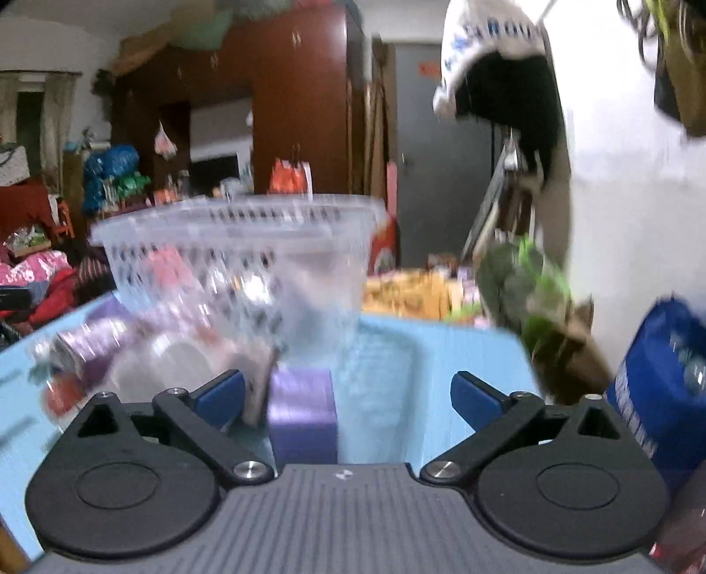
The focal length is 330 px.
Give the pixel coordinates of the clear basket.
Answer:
(238, 247)

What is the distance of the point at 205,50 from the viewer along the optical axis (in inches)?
83.96

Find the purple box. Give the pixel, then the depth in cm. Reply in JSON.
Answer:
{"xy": [302, 410], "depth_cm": 16.8}

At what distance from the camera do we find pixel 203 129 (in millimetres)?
2911

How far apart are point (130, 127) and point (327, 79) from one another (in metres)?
2.184

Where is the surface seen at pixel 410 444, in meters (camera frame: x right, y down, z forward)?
(0.039, 0.096, 0.195)

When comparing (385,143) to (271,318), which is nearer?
(271,318)

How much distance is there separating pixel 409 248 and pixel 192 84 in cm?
248.4

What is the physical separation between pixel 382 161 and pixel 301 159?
2.226 feet

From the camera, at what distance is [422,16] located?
2120mm

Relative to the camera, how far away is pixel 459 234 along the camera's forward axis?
254.8cm

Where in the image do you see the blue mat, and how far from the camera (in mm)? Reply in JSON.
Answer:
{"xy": [419, 375], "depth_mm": 269}

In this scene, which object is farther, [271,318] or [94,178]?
[94,178]

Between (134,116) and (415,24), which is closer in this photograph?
(415,24)

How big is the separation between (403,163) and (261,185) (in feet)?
3.770

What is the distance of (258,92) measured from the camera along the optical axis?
7.244ft

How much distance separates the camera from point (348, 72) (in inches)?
81.13

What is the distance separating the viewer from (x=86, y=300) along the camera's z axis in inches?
33.03

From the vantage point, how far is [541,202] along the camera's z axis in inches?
47.11

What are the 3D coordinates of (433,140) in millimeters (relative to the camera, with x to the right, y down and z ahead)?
(671, -1235, 2360)
